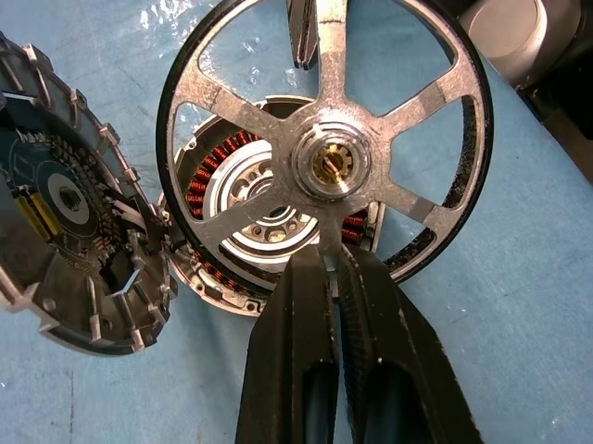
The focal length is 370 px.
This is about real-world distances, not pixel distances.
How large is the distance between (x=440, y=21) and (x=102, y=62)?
0.217 meters

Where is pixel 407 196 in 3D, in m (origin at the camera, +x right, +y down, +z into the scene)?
(0.028, -0.008, 0.095)

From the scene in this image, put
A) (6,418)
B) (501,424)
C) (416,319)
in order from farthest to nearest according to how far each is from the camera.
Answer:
(6,418)
(501,424)
(416,319)

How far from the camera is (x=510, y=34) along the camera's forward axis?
318 mm

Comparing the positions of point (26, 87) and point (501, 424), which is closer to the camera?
point (26, 87)

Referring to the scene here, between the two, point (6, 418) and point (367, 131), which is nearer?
point (367, 131)

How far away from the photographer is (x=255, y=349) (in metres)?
0.066

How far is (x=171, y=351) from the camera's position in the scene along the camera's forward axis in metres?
0.162

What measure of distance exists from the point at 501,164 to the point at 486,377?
3.73 inches

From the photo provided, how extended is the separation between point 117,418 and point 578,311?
0.642ft

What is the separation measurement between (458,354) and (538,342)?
0.104 ft

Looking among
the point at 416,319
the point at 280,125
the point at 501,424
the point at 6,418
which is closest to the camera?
the point at 416,319

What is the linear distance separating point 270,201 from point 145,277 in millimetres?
55

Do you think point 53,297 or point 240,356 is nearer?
point 53,297

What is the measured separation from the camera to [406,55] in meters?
0.200

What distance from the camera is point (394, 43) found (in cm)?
20.3

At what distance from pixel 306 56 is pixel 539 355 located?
0.160 meters

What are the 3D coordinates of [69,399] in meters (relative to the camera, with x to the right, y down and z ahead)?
(-0.102, 0.076, 0.159)

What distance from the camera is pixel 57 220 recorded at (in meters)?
0.094

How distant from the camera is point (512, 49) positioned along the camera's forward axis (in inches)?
12.47

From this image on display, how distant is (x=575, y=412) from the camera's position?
0.135 m

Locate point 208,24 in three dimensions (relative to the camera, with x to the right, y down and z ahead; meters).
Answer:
(-0.021, -0.046, 0.082)

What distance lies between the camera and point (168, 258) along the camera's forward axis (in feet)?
0.462
